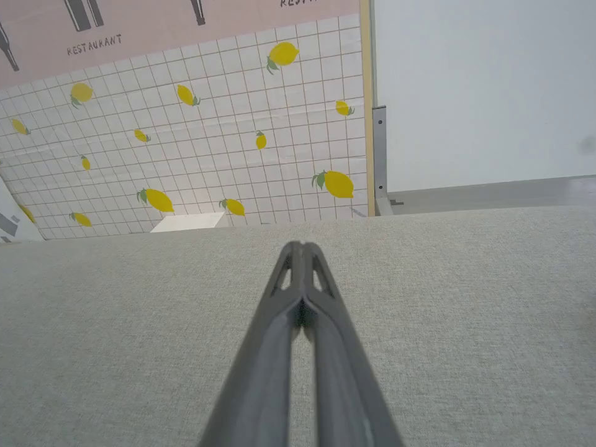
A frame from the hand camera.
The distance from the camera to pixel (199, 131) comes out to 873 mm.
The distance from pixel (294, 195) to pixel (493, 200) is 676 mm.
The depth offset of pixel (493, 200) relative to pixel (49, 246) is 552 mm.
Looking at pixel (18, 321) and pixel (269, 187), the camera sits closer to pixel (18, 321).
